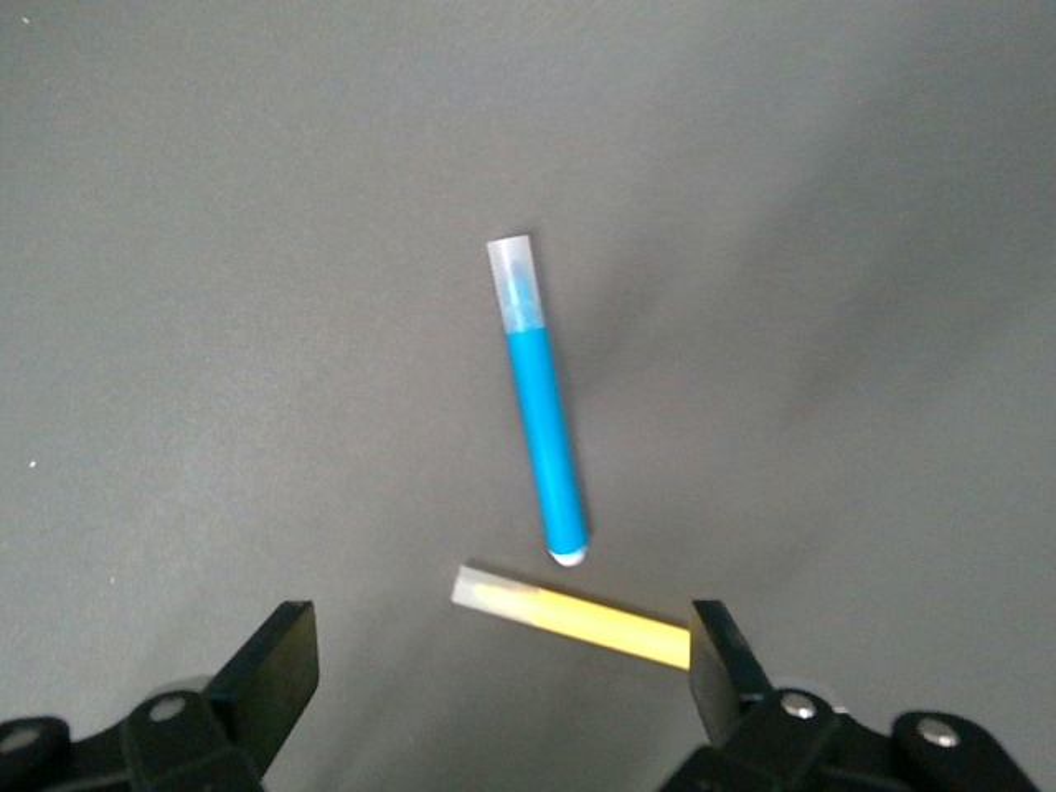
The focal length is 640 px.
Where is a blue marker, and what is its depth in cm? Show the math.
Pixel: (512, 254)
Edge pixels: (507, 238), (572, 565)
Size in pixels = √((572 - 507)² + (565 - 238)²) = 333 px
Real size ≈ 13.5 cm
Depth = focal length × real size / size in pixels = 640 × 13.5 / 333 = 25.9 cm
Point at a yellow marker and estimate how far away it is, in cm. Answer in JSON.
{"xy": [591, 622], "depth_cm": 27.0}
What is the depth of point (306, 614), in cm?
14.7
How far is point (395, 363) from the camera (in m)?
0.25
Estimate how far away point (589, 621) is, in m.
0.27
